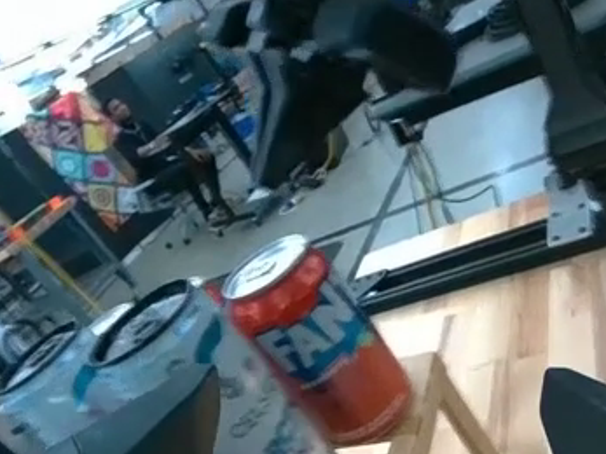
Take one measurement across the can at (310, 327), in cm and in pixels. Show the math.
Actual span ≈ 12.7 cm
Edge pixels: (252, 255), (390, 428)
Span in the image = √((390 − 252)² + (428 − 255)²) = 221 px
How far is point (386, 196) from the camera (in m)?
3.43
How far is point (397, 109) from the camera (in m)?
1.08
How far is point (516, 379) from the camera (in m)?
0.55
